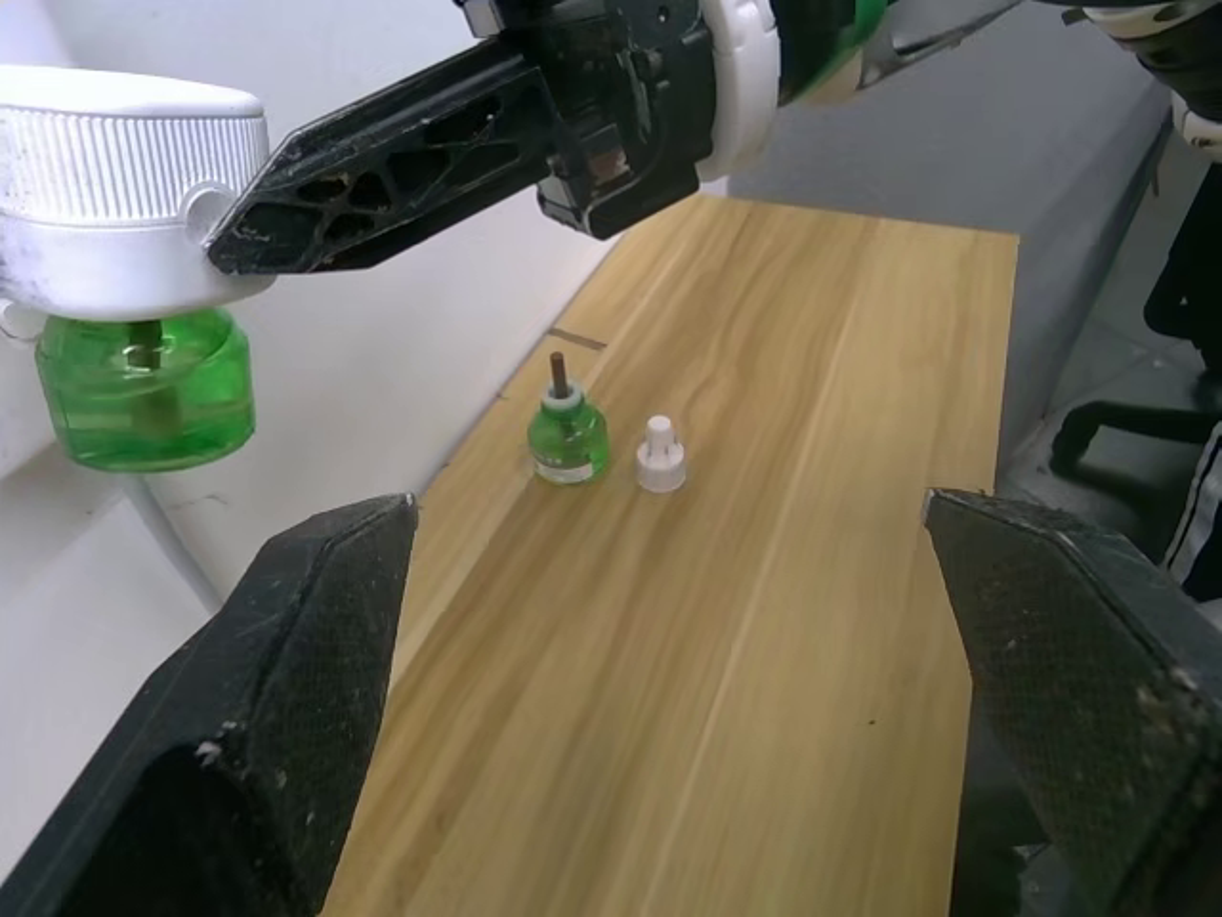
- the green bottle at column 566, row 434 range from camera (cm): 41.7
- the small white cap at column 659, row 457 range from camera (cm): 41.3
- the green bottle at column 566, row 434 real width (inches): 1.5
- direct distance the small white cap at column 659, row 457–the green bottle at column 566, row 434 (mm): 52
